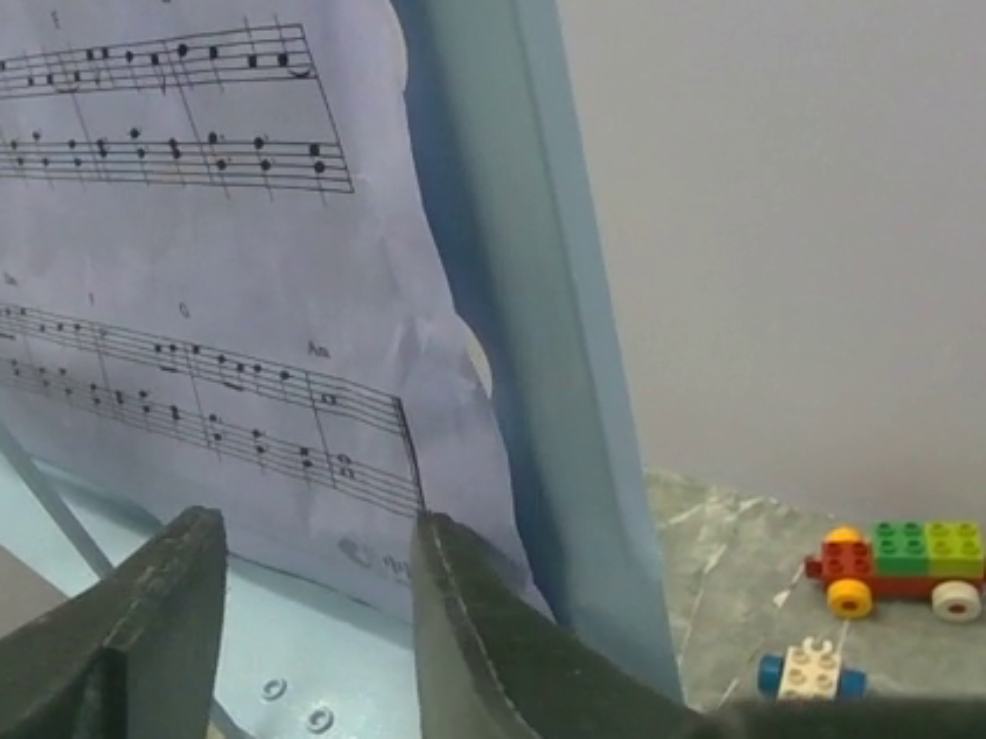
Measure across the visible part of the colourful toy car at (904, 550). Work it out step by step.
True span ≈ 5.3 cm
Edges: (904, 523), (904, 600)
Span in the image = 600 - 523 = 77 px
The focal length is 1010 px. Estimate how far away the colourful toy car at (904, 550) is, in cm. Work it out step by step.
Distance = focal length × true span / span in the image = 1010 × 5.3 / 77 = 69.5 cm
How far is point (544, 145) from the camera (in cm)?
10.9
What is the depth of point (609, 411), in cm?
12.5
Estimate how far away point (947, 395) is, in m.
0.65
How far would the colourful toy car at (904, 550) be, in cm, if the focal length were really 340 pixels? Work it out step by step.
Distance = focal length × true span / span in the image = 340 × 5.3 / 77 = 23.4 cm
